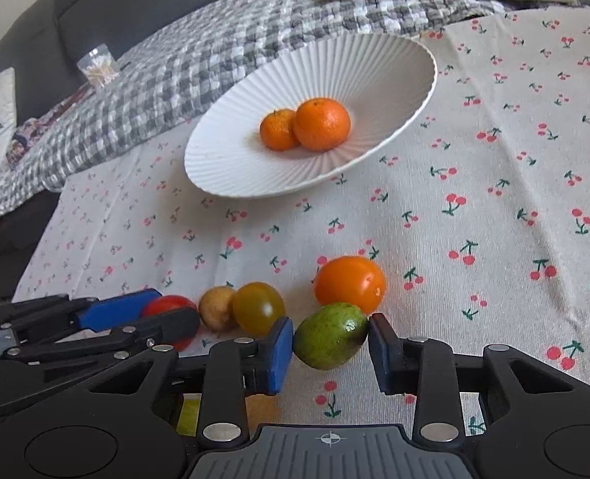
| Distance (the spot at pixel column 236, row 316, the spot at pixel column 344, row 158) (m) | 0.115 |
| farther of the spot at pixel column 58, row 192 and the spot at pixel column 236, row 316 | spot at pixel column 58, row 192 |
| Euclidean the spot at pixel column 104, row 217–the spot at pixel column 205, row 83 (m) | 0.200 |
